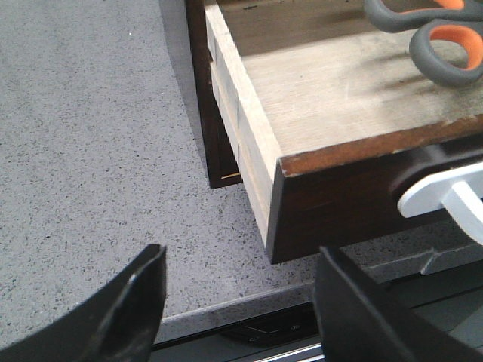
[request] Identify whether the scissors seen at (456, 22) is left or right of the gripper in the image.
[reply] right
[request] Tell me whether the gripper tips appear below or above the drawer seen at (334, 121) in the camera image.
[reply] below
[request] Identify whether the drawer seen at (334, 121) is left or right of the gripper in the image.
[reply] right
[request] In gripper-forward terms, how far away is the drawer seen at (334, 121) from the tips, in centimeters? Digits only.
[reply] 14.8
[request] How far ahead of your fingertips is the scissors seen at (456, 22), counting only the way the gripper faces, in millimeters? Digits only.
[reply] 133
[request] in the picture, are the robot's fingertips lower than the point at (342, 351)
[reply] no
